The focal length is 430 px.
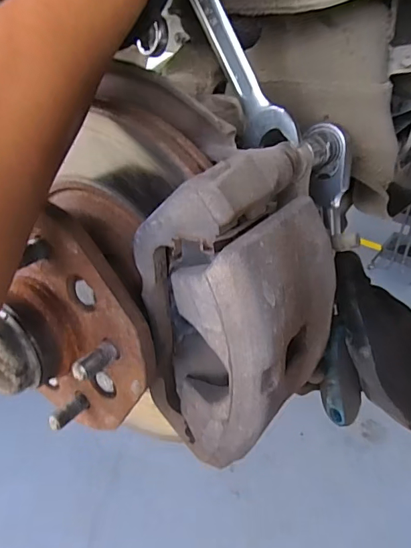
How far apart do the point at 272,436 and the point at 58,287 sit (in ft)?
5.57

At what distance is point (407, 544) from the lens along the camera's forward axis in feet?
4.47

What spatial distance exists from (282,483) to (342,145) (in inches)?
63.86

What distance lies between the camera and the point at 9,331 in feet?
0.75

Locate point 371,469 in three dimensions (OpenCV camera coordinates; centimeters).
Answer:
(60.6, 71.4, 158.4)

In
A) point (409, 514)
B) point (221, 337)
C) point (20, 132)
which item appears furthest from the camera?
point (409, 514)

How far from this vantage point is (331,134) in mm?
298

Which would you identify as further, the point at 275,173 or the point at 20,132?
the point at 275,173

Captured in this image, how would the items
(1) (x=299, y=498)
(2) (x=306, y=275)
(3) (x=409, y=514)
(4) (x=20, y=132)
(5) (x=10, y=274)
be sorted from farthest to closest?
(1) (x=299, y=498)
(3) (x=409, y=514)
(2) (x=306, y=275)
(5) (x=10, y=274)
(4) (x=20, y=132)

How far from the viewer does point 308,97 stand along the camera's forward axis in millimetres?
334

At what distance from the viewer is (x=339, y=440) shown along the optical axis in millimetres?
1684

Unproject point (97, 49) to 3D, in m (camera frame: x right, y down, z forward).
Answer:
(-0.047, -0.098, 0.190)

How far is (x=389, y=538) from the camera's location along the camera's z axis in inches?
55.08

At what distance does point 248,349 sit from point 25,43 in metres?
0.16

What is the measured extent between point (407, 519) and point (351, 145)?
1510 millimetres

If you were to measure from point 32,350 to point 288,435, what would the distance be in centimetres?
170.8

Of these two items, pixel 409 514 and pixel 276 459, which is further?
pixel 276 459

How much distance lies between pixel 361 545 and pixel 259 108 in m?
1.58

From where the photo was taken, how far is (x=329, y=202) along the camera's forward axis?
31.7cm

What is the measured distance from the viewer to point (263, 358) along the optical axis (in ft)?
0.70

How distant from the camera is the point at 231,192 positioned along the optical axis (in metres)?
0.20

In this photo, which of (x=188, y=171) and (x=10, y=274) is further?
(x=188, y=171)

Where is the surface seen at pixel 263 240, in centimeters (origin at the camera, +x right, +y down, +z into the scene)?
(2.8, -1.6, 20.9)
